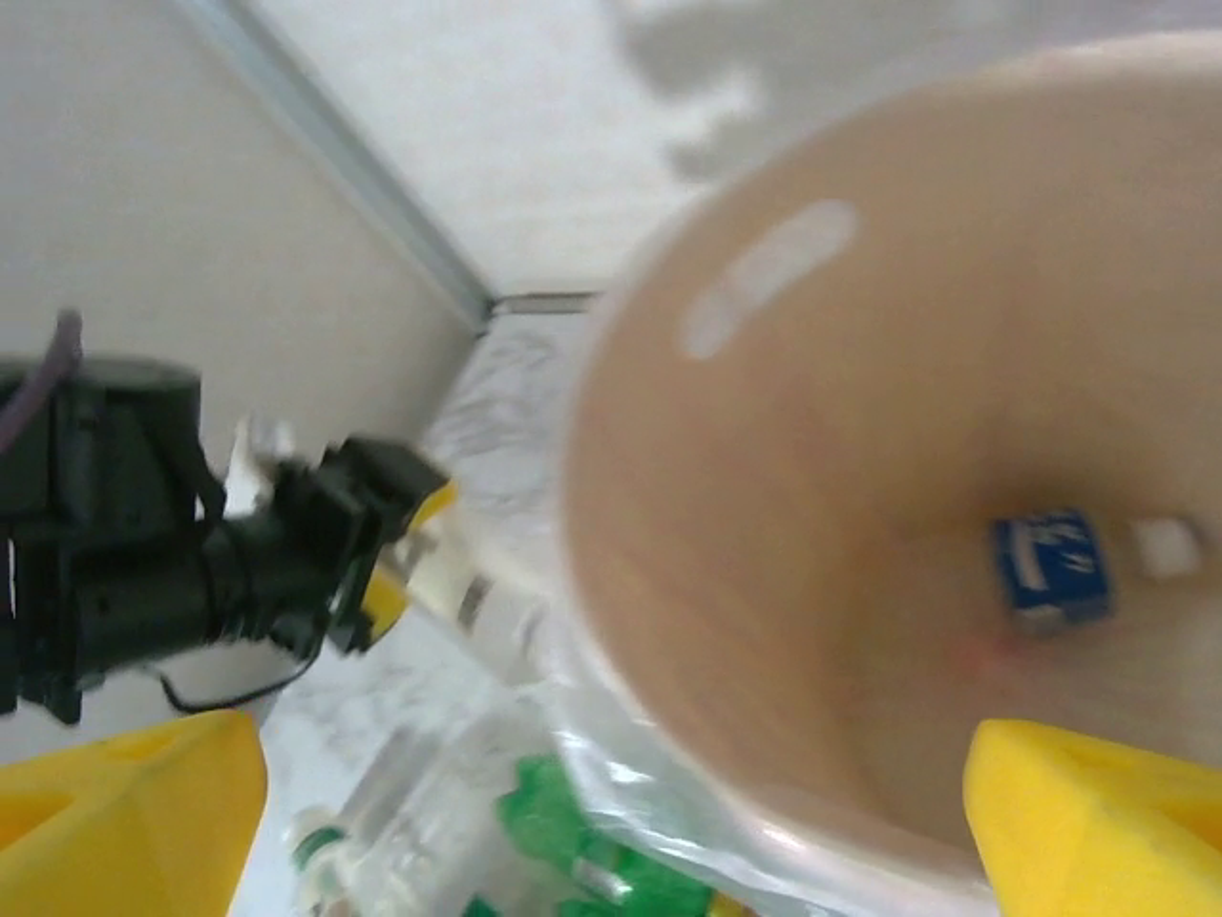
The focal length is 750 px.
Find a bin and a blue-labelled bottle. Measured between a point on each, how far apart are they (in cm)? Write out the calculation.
Bin: pixel (802, 575), depth ≈ 40.7 cm
Blue-labelled bottle: pixel (1047, 564), depth ≈ 38.3 cm
Offset across the image ≈ 12.0 cm
Depth offset = 40.7 - 38.3 = 2.4 cm
Total distance = √(offset across the image² + depth offset²) = √(12.0² + 2.4²) = 12.2 cm
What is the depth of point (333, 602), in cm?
36.5
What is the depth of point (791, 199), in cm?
29.5
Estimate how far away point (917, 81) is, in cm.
26.6
